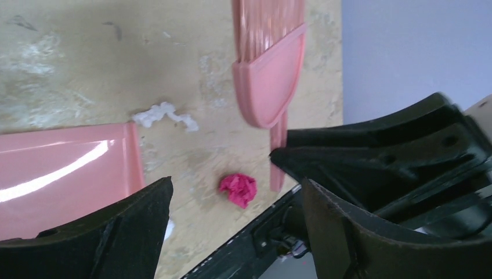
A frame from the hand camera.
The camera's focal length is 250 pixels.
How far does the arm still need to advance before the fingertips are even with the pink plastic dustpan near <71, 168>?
The pink plastic dustpan near <71, 168>: 6.2 cm.
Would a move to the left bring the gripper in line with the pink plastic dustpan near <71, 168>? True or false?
True.
